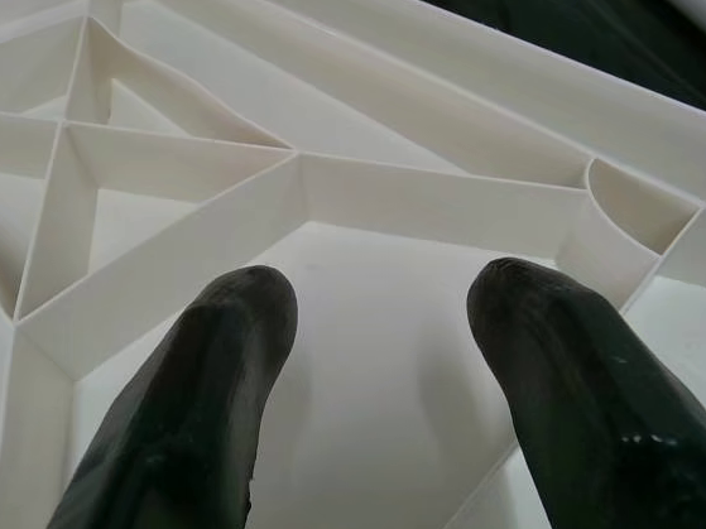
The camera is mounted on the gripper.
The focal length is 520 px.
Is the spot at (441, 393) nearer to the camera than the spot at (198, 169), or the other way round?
The spot at (441, 393).
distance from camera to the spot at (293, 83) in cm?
Around 23.9 cm.
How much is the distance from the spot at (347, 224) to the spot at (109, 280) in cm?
Around 8.2 cm.
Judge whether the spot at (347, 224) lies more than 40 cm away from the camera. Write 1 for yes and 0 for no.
0
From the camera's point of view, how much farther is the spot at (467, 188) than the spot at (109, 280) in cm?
Around 2.7 cm.
